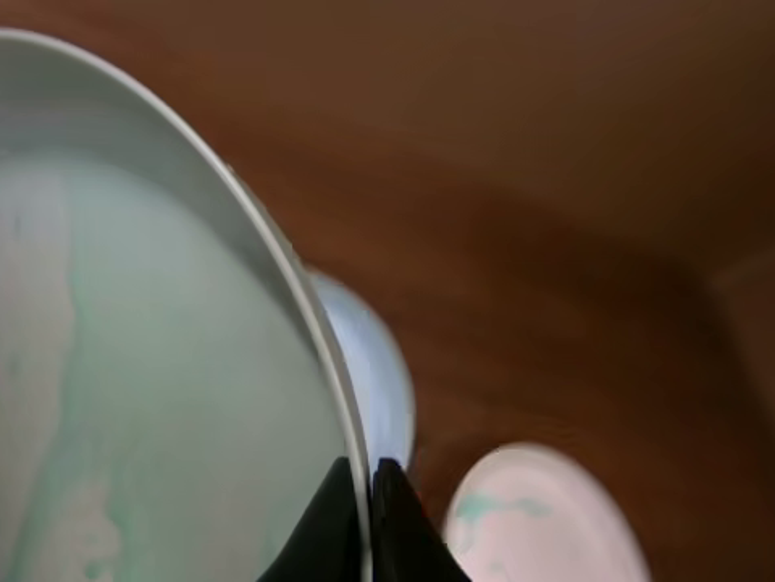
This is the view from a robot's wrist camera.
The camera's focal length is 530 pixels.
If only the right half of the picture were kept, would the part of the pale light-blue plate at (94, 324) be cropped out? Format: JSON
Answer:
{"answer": "yes"}
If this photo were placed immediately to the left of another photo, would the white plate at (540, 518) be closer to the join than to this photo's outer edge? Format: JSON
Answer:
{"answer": "yes"}
